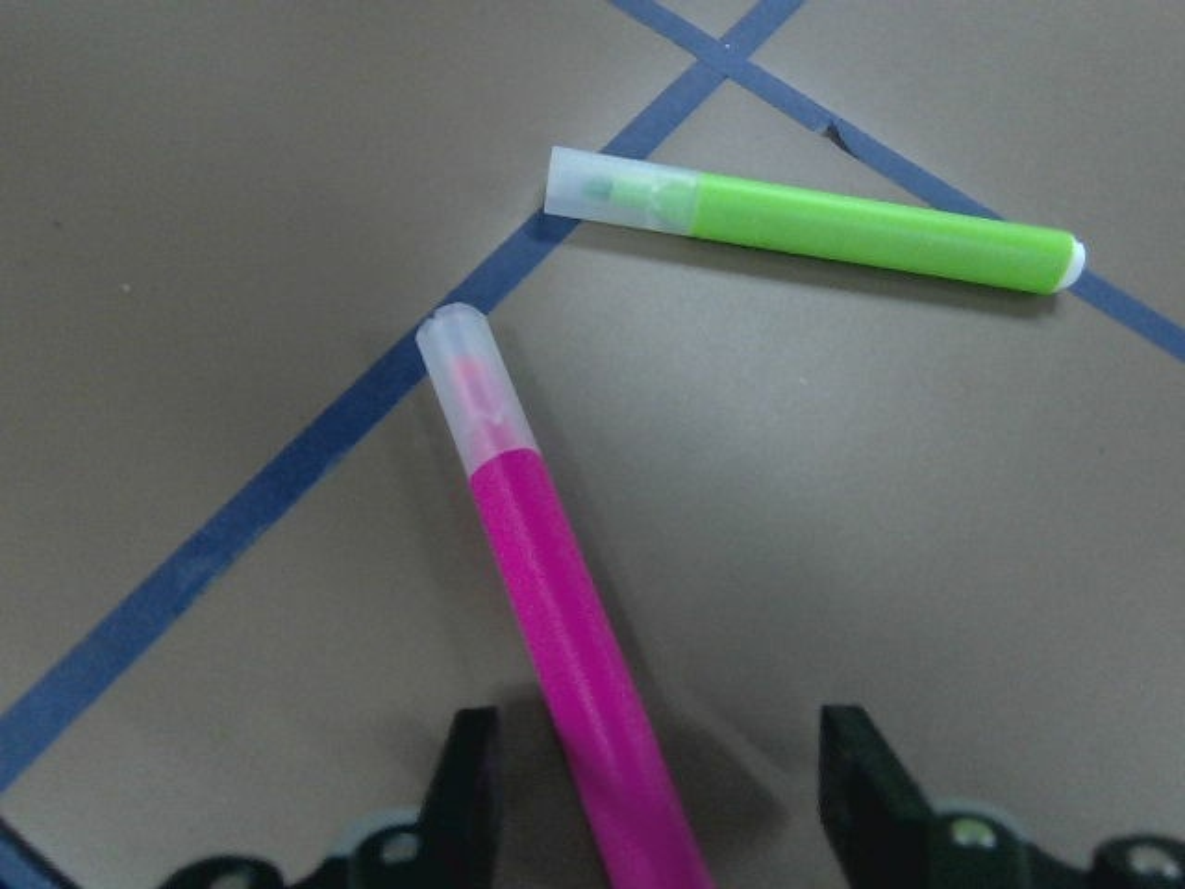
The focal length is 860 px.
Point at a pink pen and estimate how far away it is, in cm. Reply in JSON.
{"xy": [648, 847], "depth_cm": 14.1}
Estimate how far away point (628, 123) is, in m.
0.229
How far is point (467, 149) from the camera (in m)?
0.218
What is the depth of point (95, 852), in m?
0.142
